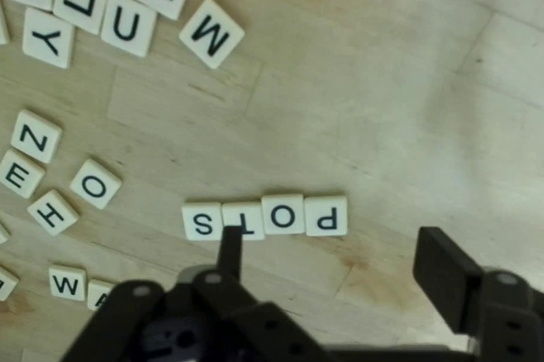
How far should the jaws open to grab the tile at (x=211, y=35)? Report lengths in mm. Return JSON.

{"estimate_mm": 19}

